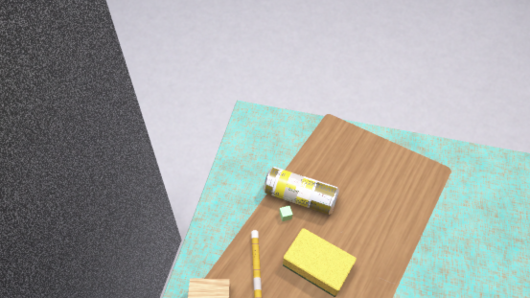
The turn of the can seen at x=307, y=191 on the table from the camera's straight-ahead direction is 71 degrees.
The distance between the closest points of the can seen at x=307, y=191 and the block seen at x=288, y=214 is 1.0 centimeters.
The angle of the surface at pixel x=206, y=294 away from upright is 90 degrees.
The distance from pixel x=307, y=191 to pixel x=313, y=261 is 12.9 centimeters.
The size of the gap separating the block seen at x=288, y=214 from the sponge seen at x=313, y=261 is 3.9 centimeters.
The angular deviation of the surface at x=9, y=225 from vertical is 0 degrees.
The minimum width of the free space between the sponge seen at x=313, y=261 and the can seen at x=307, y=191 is 5.1 centimeters.
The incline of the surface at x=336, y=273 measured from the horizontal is 0 degrees.
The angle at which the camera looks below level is 52 degrees.
